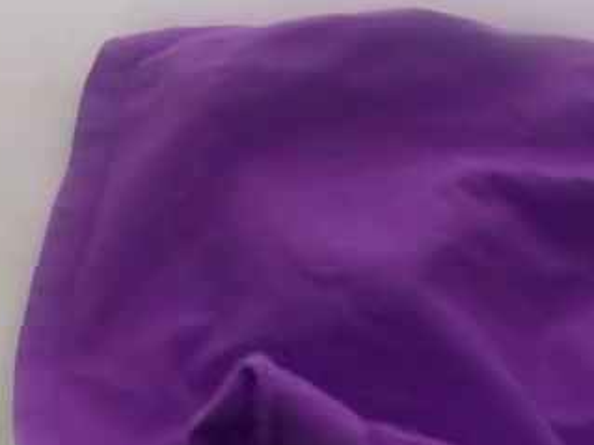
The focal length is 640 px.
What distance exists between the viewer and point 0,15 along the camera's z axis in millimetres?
284

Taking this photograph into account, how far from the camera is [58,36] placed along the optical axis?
0.28 metres

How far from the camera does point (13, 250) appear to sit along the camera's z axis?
23.3 cm

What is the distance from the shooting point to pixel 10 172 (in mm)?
248

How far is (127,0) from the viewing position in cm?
30.0

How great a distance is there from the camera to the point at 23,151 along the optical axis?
0.25m

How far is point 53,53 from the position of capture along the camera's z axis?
0.913 ft
